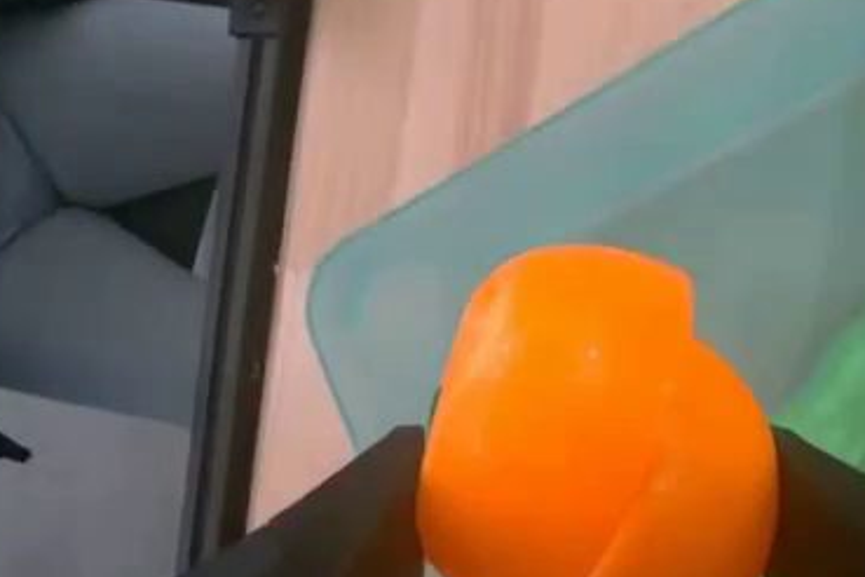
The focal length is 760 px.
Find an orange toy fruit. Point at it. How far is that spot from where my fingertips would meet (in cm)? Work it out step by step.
Where the fingertips would meet: pixel (598, 471), depth ~ 10.9 cm
Orange toy fruit: pixel (598, 489), depth ~ 8.4 cm
Forward = object depth - fingertip depth = 8.4 - 10.9 = -2.5 cm
Right of the fingertips ~ -0.2 cm
Down from the fingertips ~ -0.2 cm
Distance = sqrt(forward**2 + right**2 + down**2) = sqrt((-2.5)**2 + (-0.2)**2 + (-0.2)**2) = 2.5 cm
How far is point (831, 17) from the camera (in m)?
0.206
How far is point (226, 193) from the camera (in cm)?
28.3
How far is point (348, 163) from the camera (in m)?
0.267
